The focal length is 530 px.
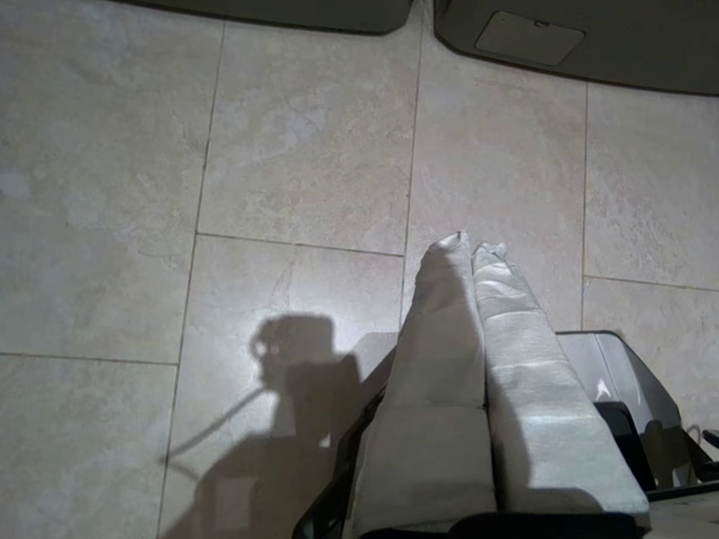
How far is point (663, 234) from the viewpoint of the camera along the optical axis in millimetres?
998

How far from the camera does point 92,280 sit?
0.864 meters

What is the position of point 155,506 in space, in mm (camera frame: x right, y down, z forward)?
(-305, 357, 826)

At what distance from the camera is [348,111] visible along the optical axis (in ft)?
3.128

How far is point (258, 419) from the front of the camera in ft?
2.830

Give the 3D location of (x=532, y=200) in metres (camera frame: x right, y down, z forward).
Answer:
(0.322, -0.129, 0.974)

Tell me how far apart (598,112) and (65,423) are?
1.072 meters

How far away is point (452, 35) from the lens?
954 millimetres

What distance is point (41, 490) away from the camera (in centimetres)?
81.2

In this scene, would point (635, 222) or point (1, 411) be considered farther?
point (635, 222)

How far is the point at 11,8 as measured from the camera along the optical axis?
0.909 meters

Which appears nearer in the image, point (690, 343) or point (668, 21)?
point (668, 21)

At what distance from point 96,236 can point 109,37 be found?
0.330 m

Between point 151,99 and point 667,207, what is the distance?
96.7cm

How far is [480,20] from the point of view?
2.905ft

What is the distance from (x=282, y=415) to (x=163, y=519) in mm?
226

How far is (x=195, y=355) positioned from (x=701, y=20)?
0.971 meters

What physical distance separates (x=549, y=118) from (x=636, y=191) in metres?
0.229

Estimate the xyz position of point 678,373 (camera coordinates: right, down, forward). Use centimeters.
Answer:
(61.3, 20.0, 95.8)

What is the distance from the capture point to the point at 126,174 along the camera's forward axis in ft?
2.928
